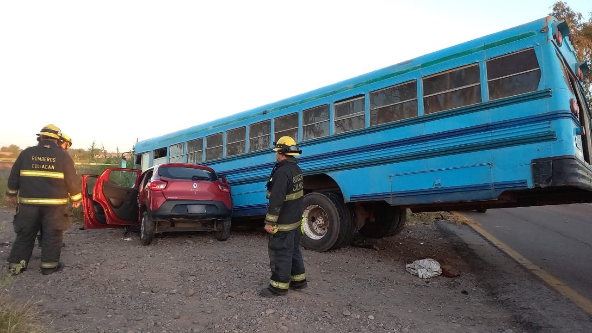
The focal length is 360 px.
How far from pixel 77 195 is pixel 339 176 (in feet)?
13.1

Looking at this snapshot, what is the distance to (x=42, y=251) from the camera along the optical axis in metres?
4.49

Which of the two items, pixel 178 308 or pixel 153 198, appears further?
pixel 153 198

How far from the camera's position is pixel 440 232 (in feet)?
29.4

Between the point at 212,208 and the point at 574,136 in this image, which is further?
the point at 212,208

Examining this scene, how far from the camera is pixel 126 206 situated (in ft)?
24.1

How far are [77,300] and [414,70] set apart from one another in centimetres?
524

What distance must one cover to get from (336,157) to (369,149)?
0.66 m

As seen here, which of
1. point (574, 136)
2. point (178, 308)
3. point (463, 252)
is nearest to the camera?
point (178, 308)

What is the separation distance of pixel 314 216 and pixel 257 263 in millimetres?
1695

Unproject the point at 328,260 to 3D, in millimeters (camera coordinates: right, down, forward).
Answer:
(505, 1479, 5645)

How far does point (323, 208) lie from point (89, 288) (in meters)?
3.61

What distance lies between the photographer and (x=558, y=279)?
474 cm

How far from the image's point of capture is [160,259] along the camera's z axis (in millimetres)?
5336

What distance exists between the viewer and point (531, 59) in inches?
173

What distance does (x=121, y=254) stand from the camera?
18.2 feet

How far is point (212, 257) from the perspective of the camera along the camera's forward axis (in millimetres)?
5434

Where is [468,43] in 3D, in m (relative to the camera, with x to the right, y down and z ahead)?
(2.40, -1.71, 5.00)

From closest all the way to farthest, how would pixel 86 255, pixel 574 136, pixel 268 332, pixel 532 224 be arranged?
pixel 268 332 → pixel 574 136 → pixel 86 255 → pixel 532 224

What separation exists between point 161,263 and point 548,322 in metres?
4.58

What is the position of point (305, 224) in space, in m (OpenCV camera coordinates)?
(0.16, 1.05, 6.49)

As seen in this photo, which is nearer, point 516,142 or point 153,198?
point 516,142

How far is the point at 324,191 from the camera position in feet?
22.0
